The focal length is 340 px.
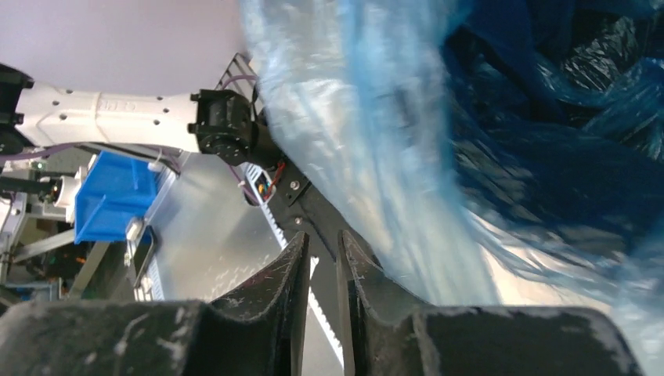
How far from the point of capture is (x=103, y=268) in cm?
290.4

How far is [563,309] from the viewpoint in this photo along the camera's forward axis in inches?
1.33

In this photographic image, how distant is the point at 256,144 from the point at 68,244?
2.997 meters

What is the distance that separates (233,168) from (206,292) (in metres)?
0.230

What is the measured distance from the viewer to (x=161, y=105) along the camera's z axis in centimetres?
42.7

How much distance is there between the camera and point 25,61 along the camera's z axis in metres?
0.555

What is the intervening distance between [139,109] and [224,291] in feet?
1.040

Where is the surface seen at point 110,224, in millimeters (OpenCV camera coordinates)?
(-557, 85, 843)

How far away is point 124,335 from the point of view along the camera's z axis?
0.103 feet

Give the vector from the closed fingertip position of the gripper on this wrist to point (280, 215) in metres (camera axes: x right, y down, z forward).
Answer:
(-0.074, 0.018, 0.365)

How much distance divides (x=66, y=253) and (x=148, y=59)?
2.855 m

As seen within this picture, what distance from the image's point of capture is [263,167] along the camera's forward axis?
53.2 cm

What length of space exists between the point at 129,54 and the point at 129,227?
0.439 m

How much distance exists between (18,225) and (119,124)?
2654 millimetres

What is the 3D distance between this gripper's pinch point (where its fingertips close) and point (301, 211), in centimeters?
34.2

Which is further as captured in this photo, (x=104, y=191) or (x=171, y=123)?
(x=104, y=191)

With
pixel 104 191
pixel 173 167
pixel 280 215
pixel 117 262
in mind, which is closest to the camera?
pixel 280 215

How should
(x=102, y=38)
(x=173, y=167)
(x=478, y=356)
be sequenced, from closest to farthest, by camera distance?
(x=478, y=356) < (x=102, y=38) < (x=173, y=167)

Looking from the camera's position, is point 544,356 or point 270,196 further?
point 270,196

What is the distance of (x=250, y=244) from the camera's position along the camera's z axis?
1.806 ft

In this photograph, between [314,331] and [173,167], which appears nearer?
[314,331]

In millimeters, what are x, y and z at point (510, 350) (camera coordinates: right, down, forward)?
(16, 15, 31)

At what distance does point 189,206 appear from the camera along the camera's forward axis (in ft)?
2.358

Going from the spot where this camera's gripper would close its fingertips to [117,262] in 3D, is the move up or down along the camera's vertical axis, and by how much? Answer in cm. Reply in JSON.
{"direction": "down", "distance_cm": 58.8}

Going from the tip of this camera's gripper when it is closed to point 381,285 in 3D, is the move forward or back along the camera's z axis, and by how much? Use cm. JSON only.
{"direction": "back", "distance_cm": 6.2}

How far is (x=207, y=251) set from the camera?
0.633 meters

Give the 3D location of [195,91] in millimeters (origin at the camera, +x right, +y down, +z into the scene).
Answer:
(-299, -216, 735)
